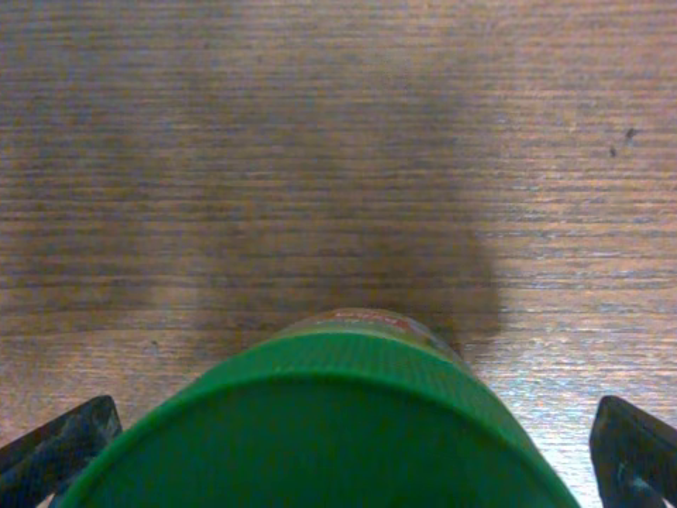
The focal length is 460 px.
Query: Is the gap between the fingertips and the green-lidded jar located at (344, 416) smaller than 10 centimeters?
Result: yes
